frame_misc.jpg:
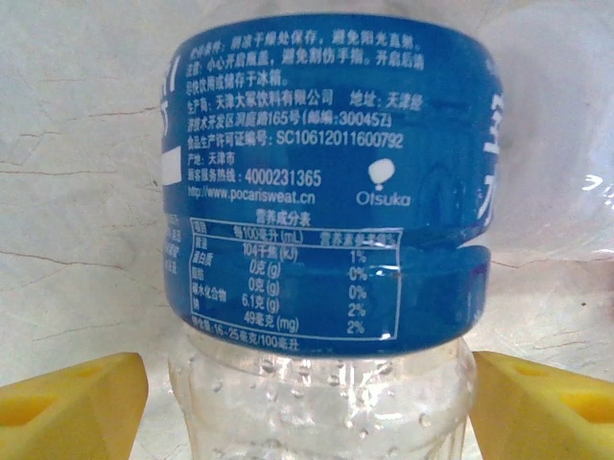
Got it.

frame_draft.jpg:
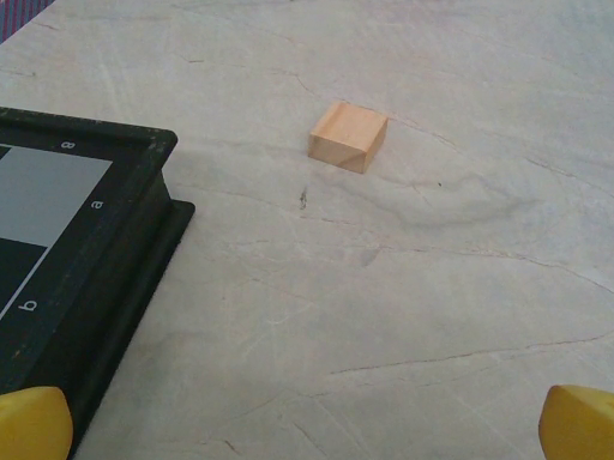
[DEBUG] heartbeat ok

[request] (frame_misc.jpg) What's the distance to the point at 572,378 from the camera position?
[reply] The depth of the point at 572,378 is 7.4 cm.
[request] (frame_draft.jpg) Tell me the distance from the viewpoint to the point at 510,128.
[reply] The camera is separated from the point at 510,128 by 24.8 cm.
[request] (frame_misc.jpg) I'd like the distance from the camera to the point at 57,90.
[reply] Measured from the camera, the point at 57,90 is 9.7 cm away.
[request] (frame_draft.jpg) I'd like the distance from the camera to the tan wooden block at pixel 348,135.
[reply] The distance between the lens and the tan wooden block at pixel 348,135 is 22.2 cm.
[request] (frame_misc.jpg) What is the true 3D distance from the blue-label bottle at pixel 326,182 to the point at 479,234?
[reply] The segment joining the blue-label bottle at pixel 326,182 and the point at 479,234 has a length of 2.8 cm.
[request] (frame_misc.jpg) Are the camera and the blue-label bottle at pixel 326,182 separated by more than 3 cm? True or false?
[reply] true
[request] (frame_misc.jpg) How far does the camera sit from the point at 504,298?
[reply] The estimated depth of the point at 504,298 from the camera is 12.7 cm.
